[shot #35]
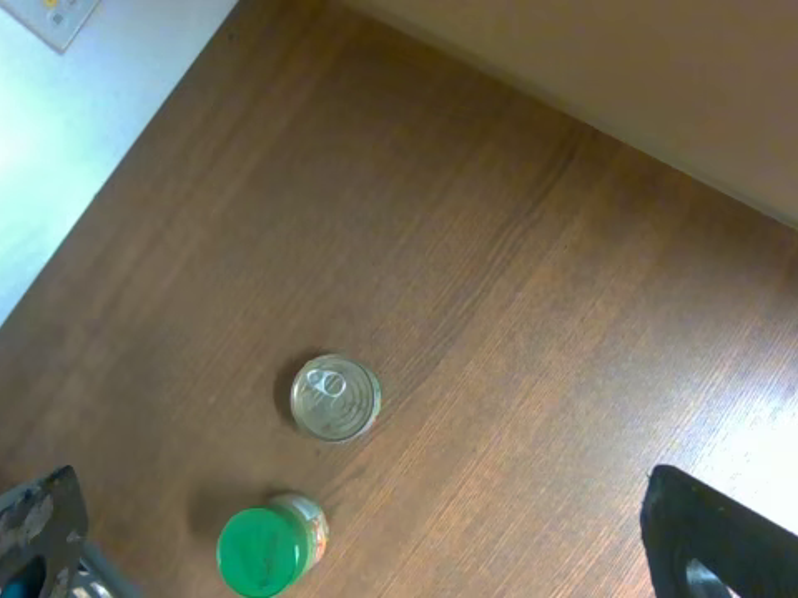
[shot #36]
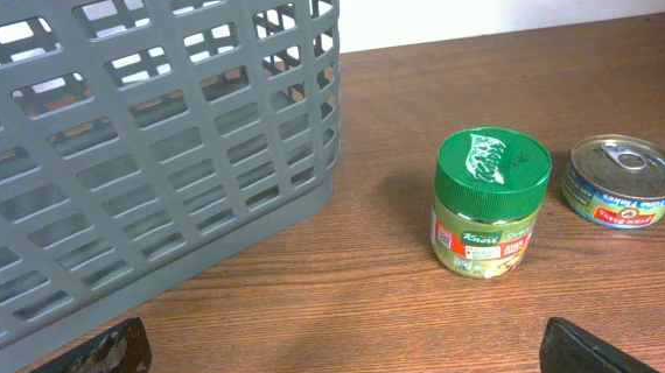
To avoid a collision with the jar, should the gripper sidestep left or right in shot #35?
Right
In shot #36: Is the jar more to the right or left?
Right
